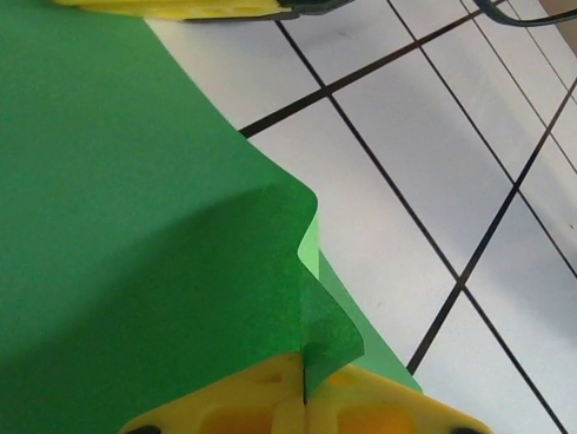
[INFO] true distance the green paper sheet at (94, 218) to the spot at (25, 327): 3.0 centimetres
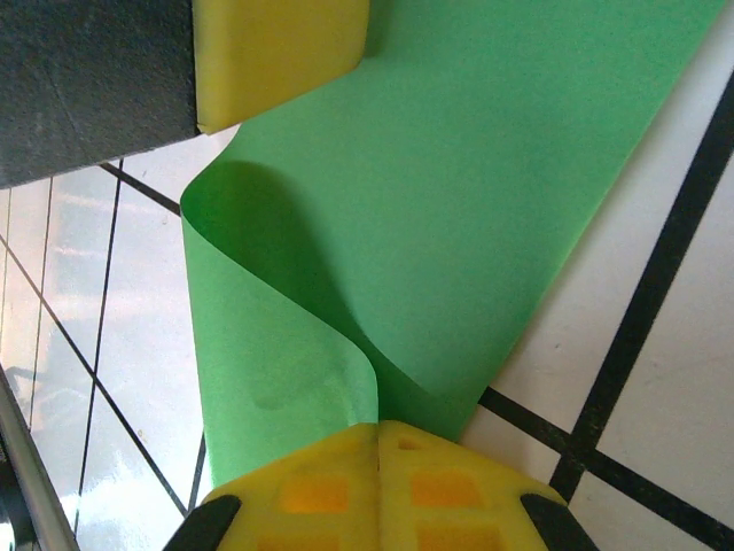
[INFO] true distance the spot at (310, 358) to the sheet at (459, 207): 5.0 centimetres
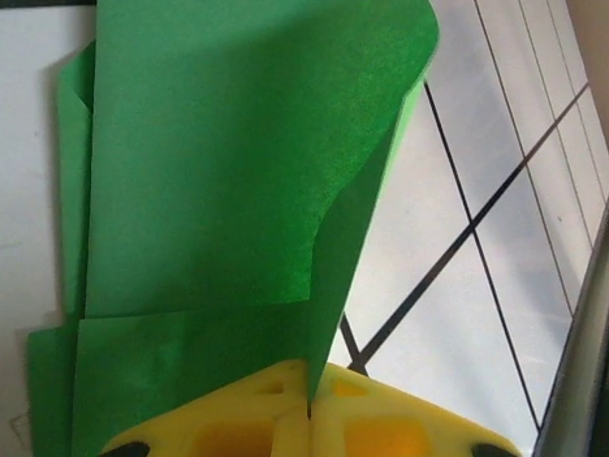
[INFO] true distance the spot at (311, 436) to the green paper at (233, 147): 6.4 centimetres
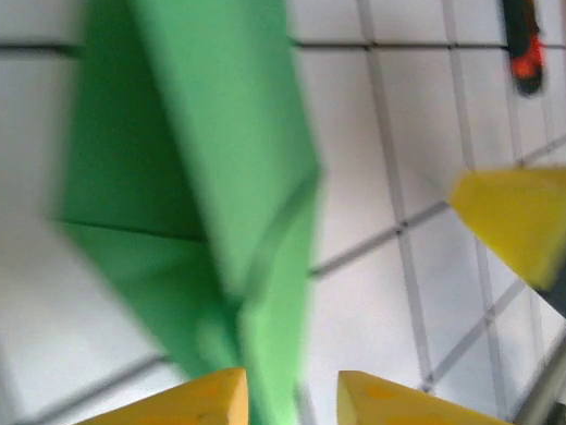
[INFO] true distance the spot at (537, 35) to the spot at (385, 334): 29.8 centimetres
